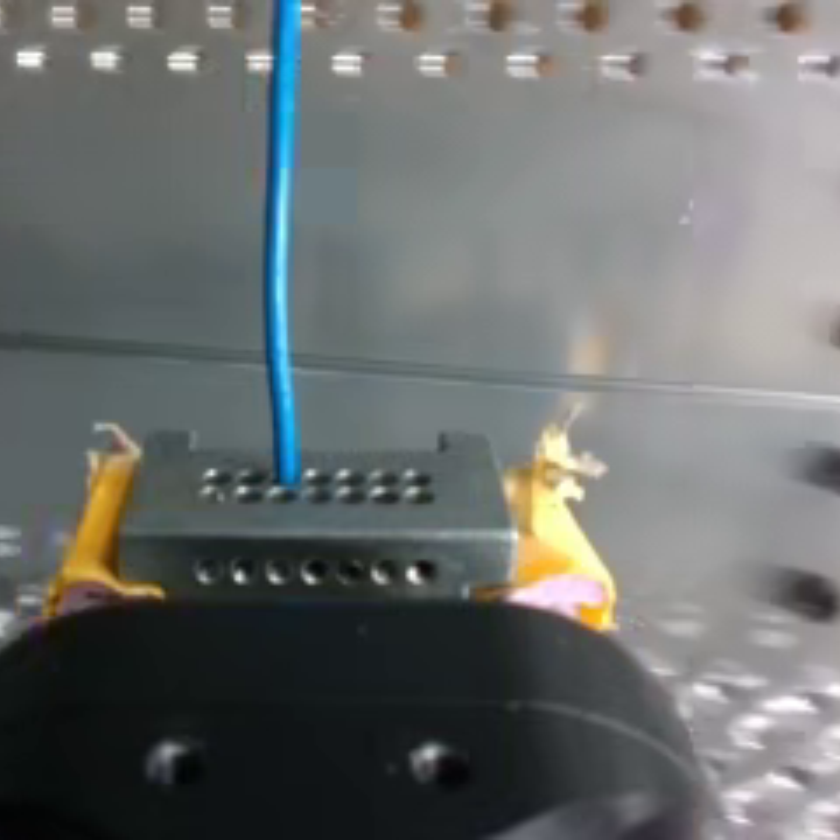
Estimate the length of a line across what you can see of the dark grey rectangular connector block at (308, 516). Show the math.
Real span: about 4.1 cm
Edges: (127, 516), (509, 516)
Span in the image = 509 - 127 = 382 px
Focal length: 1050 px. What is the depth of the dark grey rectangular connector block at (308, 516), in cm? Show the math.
Distance = focal length * real span / span in the image = 1050 * 4.1 / 382 = 11.3 cm
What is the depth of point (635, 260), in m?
0.237
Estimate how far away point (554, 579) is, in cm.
11.5
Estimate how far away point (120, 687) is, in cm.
7.9
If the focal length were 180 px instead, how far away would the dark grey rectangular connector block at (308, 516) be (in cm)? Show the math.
Distance = focal length * real span / span in the image = 180 * 4.1 / 382 = 1.9 cm
